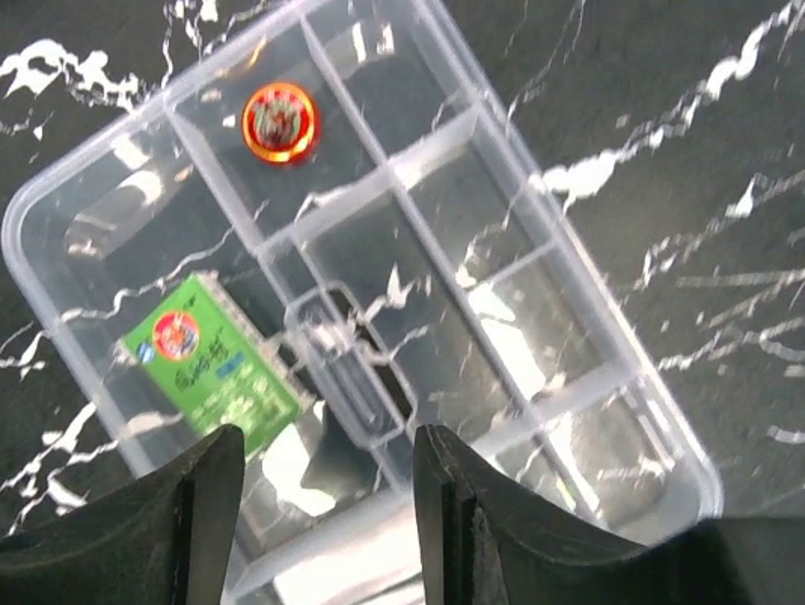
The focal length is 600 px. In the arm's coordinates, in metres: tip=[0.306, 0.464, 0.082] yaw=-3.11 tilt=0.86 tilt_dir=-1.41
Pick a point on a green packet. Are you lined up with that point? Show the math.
Green packet: pixel (211, 367)
Spot straight below the gripper: (356, 410)
Offset right in the image ≈ -0.043 m
Offset up in the image ≈ 0.015 m
Image right, in the arm's axes = (cos(yaw), sin(yaw)) = (cos(-3.11), sin(-3.11)) = (-1.000, -0.032)
Image up, in the arm's axes = (-sin(yaw), cos(yaw)) = (0.032, -1.000)
Move = offset right × image right + offset up × image up = -0.043 × (-1.000, -0.032) + 0.015 × (0.032, -1.000) = (0.043, -0.014) m
New position = tip + move = (0.306, 0.464) + (0.043, -0.014) = (0.349, 0.450) m
Distance to move = √(0.043² + (-0.014)²) = 0.045 m
Lined up (within 0.02 m)? 0.045 ≥ 0.02, so no
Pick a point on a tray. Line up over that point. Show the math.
Tray: pixel (27, 227)
Spot straight below the gripper: (356, 410)
Offset right in the image ≈ -0.120 m
Offset up in the image ≈ 0.066 m
Image right, in the arm's axes = (cos(yaw), sin(yaw)) = (cos(-3.11), sin(-3.11)) = (-1.000, -0.032)
Image up, in the arm's axes = (-sin(yaw), cos(yaw)) = (0.032, -1.000)
Move = offset right × image right + offset up × image up = -0.120 × (-1.000, -0.032) + 0.066 × (0.032, -1.000) = (0.122, -0.062) m
New position = tip + move = (0.306, 0.464) + (0.122, -0.062) = (0.428, 0.402) m
Distance to move = √(0.122² + (-0.062)²) = 0.137 m
Lined up before the move (within 0.02 m)? 0.137 ≥ 0.02, so no
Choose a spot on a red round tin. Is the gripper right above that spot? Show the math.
Red round tin: pixel (279, 118)
Spot straight below the gripper: (356, 410)
Offset right in the image ≈ -0.023 m
Offset up in the image ≈ 0.096 m
Image right, in the arm's axes = (cos(yaw), sin(yaw)) = (cos(-3.11), sin(-3.11)) = (-1.000, -0.032)
Image up, in the arm's axes = (-sin(yaw), cos(yaw)) = (0.032, -1.000)
Move = offset right × image right + offset up × image up = -0.023 × (-1.000, -0.032) + 0.096 × (0.032, -1.000) = (0.026, -0.095) m
New position = tip + move = (0.306, 0.464) + (0.026, -0.095) = (0.332, 0.369) m
Distance to move = √(0.026² + (-0.095)²) = 0.098 m
Lined up (within 0.02 m)? 0.098 ≥ 0.02, so no
